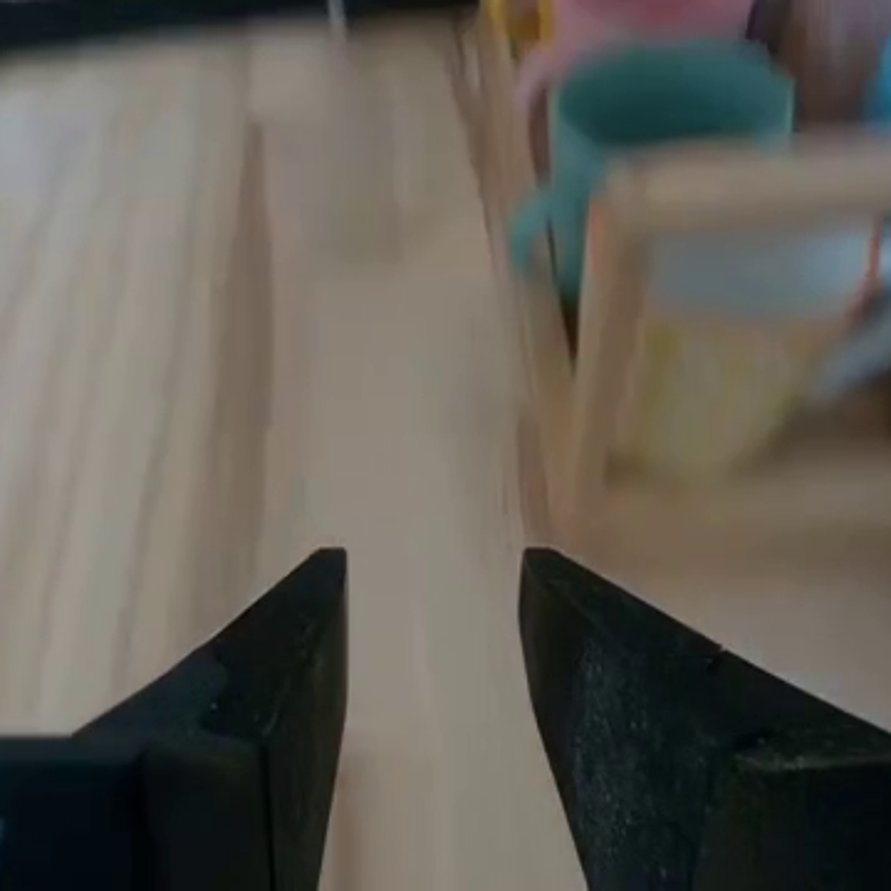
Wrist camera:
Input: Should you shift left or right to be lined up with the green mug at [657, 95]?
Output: Right.
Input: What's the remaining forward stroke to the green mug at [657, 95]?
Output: Still 0.282 metres.
